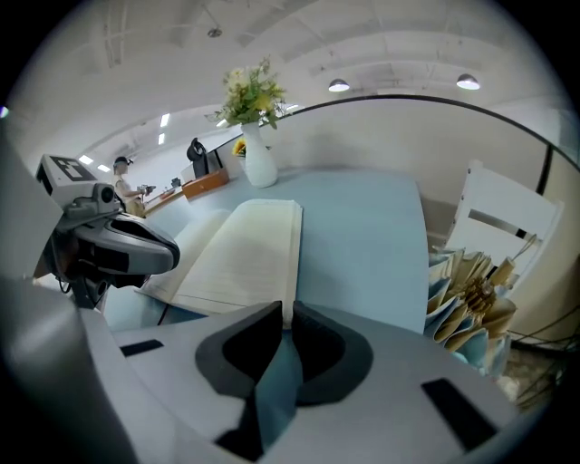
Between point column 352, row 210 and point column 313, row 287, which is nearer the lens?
Point column 313, row 287.
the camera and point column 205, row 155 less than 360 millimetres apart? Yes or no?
No.
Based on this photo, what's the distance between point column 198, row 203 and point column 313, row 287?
Approximately 540 millimetres.
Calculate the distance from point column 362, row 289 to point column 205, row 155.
Approximately 1238 millimetres.
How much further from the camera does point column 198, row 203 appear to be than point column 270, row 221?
Approximately 266 millimetres.
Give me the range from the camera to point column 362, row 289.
Approximately 111 millimetres.
